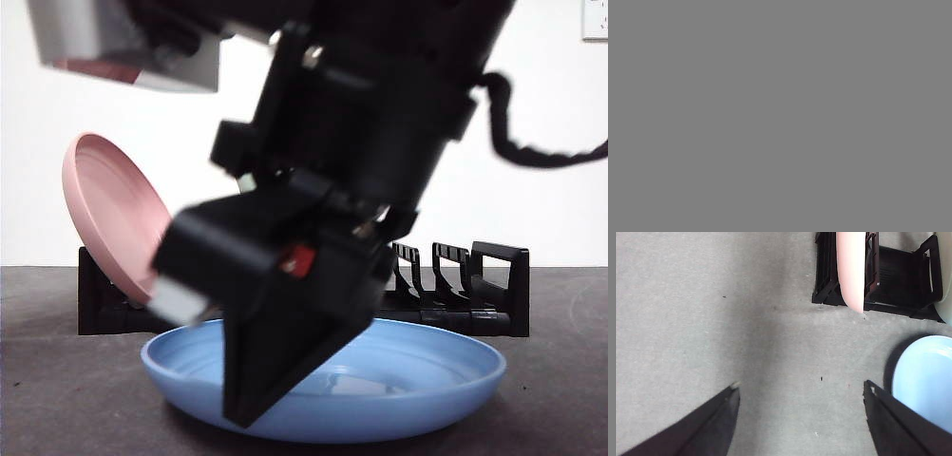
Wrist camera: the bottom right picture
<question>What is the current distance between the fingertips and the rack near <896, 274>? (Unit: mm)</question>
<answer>382</answer>
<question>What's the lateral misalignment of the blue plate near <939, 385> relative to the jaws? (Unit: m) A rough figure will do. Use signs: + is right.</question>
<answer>0.22</answer>
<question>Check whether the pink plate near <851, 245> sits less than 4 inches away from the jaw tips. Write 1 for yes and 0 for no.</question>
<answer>0</answer>
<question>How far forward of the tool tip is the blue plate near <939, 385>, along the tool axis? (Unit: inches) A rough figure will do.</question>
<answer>10</answer>
